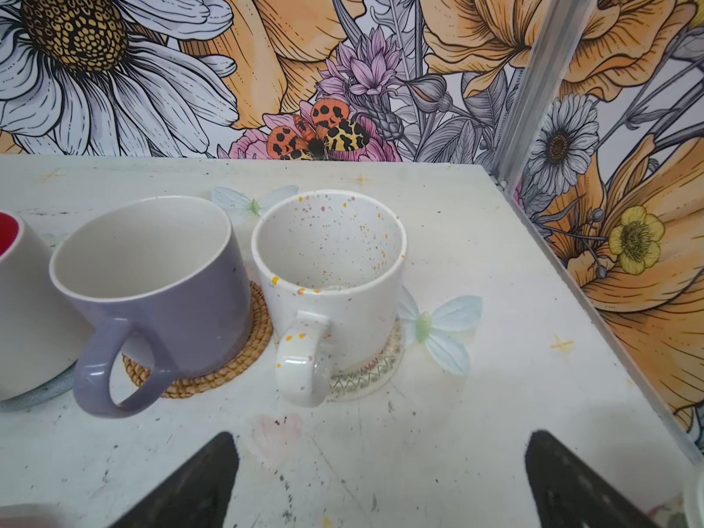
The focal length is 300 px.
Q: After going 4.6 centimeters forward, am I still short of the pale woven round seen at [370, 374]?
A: yep
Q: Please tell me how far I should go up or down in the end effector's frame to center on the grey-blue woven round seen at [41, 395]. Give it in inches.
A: 2.4 inches down
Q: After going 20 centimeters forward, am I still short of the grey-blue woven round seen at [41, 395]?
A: nope
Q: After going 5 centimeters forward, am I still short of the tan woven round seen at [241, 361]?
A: yep
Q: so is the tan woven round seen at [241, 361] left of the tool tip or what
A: yep
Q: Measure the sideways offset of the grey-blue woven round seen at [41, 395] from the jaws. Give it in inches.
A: 8.8 inches left
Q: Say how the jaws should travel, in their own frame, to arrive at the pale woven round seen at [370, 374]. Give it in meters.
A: 0.010 meters left, 0.072 meters down, 0.104 meters forward
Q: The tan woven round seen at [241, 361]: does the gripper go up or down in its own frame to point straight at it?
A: down
